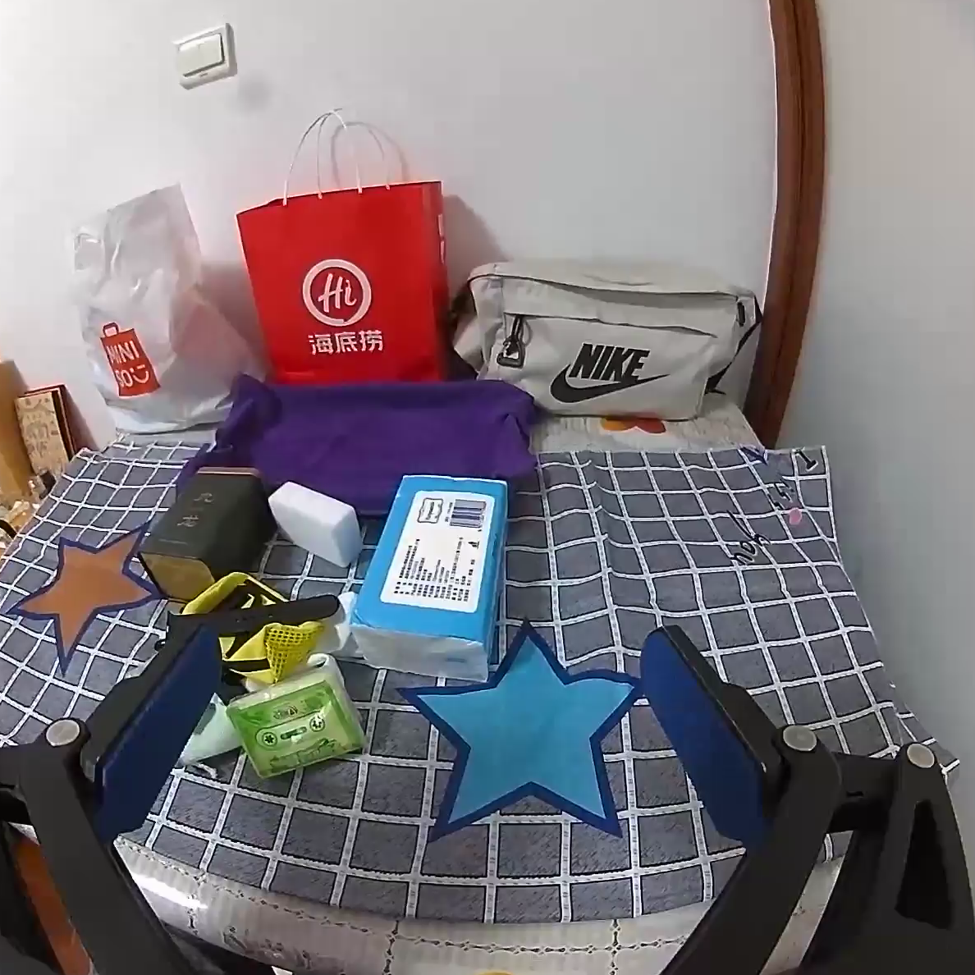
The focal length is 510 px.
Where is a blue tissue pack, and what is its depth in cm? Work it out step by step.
Location: (432, 589)
Edges: (368, 565), (501, 583)
Apparent span = √((501 - 368)² + (583 - 565)²) = 134 px
Real span ≈ 9.4 cm
Distance from the camera = focal length × real span / apparent span = 510 × 9.4 / 134 = 35.8 cm
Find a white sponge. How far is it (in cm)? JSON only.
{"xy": [318, 522], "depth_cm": 40.6}
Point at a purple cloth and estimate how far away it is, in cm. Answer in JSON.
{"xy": [345, 441], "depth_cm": 58.1}
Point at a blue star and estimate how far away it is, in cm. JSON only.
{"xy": [528, 730], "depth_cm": 29.5}
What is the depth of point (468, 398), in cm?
59.9
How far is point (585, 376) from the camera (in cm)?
55.9
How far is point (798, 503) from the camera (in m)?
0.436
